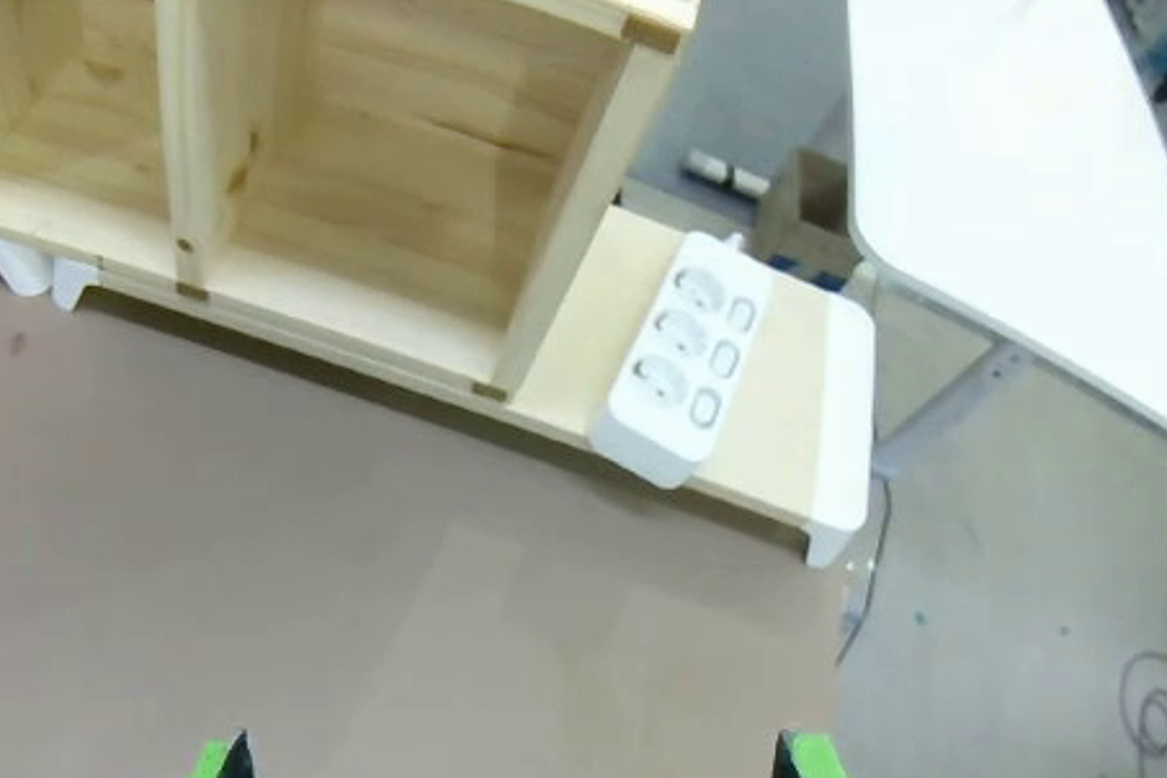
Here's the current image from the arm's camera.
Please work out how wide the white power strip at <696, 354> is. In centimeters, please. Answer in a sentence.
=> The estimated width of the white power strip at <696, 354> is 6.7 centimeters.
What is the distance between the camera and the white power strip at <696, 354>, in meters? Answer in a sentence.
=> Measured from the camera, the white power strip at <696, 354> is 0.560 meters away.
